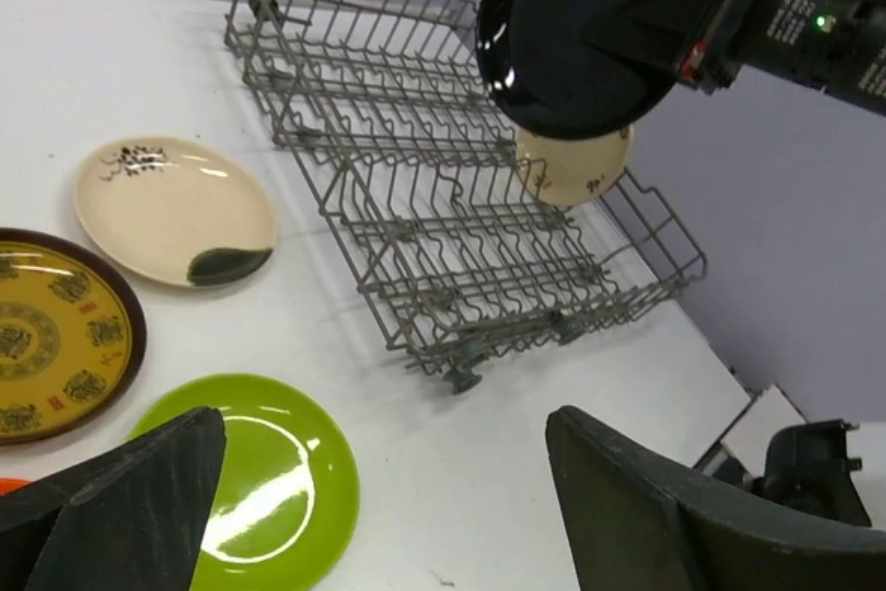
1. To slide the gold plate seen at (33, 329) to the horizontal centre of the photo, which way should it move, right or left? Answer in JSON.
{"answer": "right"}
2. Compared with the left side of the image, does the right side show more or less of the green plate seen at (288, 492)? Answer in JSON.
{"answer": "less"}
